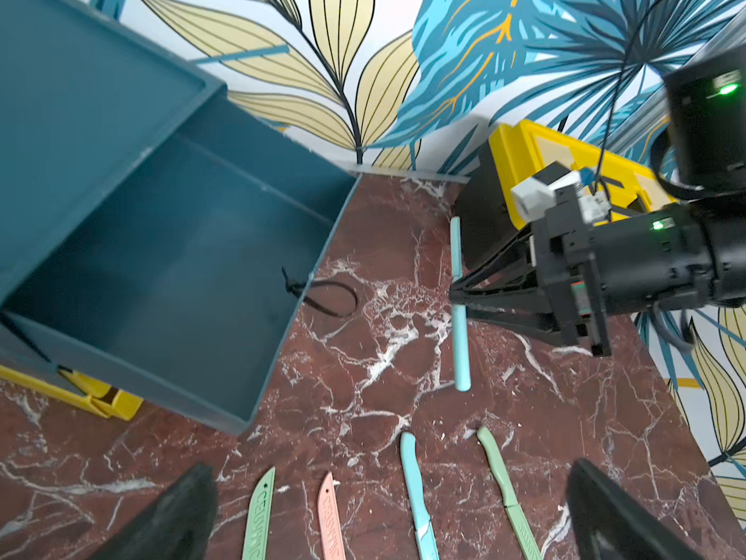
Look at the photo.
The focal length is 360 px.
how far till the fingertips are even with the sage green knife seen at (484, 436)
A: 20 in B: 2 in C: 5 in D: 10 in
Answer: D
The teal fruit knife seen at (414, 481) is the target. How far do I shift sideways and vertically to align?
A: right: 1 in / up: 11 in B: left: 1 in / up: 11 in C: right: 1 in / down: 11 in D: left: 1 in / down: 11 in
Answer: C
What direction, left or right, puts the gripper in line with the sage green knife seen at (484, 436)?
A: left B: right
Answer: B
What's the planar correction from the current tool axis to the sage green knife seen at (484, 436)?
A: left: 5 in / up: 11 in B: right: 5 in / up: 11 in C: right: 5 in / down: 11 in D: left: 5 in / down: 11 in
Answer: C
